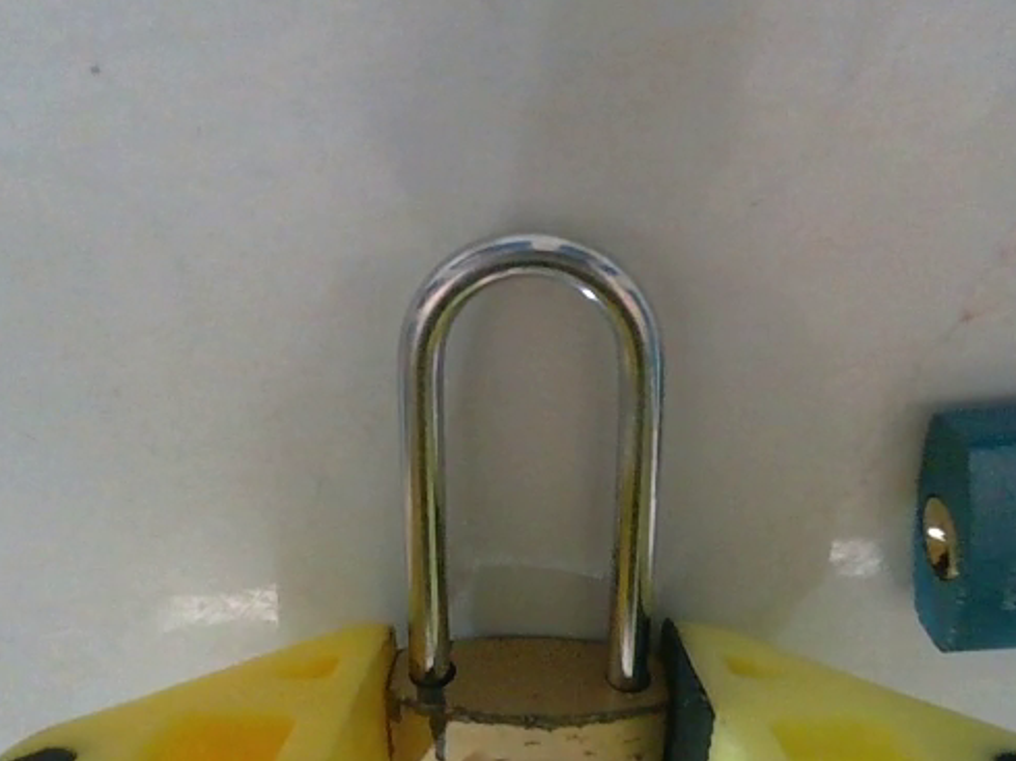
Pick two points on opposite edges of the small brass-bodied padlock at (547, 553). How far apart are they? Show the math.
Actual span ≈ 2.4 cm
Edges: (409, 553), (650, 553)
Span in pixels = 650 − 409 = 241 px
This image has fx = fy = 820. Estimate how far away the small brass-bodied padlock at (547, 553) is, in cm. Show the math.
Distance from the camera = focal length × actual span / span in pixels = 820 × 2.4 / 241 = 8.2 cm
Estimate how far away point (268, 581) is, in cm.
9.2
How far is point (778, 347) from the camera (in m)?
0.079
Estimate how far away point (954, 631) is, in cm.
7.9
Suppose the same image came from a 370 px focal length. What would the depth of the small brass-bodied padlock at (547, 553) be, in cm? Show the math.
Distance from the camera = focal length × actual span / span in pixels = 370 × 2.4 / 241 = 3.7 cm
